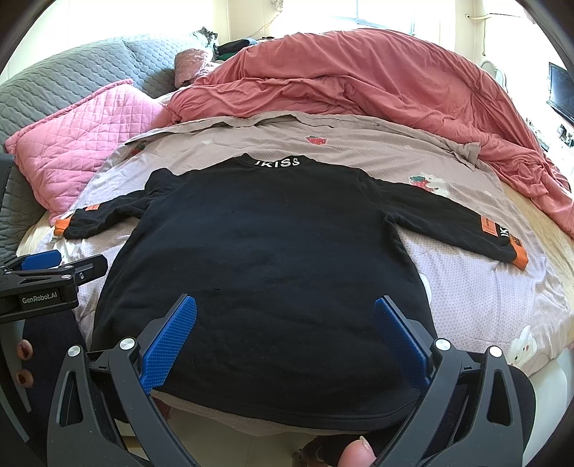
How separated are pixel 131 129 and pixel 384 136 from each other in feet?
2.851

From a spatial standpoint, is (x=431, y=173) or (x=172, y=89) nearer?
(x=431, y=173)

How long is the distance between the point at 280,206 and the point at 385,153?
13.34 inches

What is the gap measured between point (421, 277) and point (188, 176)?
45.6cm

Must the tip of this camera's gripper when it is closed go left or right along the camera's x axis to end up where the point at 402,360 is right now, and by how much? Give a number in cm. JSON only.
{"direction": "right", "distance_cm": 5.0}

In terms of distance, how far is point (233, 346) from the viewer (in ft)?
0.624

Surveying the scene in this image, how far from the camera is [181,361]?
6.97 inches

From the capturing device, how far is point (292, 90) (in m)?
0.612

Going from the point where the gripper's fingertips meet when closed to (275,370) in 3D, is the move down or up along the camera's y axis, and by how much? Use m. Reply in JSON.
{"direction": "down", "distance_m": 0.087}

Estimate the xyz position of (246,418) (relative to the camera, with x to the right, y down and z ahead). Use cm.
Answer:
(-3.6, 16.8, 14.9)

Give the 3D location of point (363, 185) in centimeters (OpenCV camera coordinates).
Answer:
(14.4, -9.2, 37.6)

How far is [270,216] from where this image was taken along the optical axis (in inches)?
12.71

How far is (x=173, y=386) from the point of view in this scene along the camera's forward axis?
0.161 m

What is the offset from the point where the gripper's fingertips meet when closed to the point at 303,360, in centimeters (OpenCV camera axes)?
(1.6, 7.9, 5.2)

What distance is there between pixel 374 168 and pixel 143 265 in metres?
0.468

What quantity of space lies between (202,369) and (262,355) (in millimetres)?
61

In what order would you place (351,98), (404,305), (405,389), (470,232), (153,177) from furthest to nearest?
(351,98), (153,177), (470,232), (404,305), (405,389)

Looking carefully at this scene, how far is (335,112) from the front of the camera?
65.6 cm

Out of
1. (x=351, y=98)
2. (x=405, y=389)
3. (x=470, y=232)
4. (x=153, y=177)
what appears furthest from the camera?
(x=351, y=98)

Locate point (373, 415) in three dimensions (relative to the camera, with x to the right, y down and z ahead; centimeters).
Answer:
(8.1, 16.4, 13.9)

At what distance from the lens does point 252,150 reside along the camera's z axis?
19.28 inches

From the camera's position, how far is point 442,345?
60 mm

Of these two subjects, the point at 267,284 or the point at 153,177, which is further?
the point at 153,177

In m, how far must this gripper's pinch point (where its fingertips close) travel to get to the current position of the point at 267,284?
0.110

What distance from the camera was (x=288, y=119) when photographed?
613 mm

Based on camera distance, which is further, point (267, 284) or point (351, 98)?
point (351, 98)

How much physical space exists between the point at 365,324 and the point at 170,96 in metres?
1.103
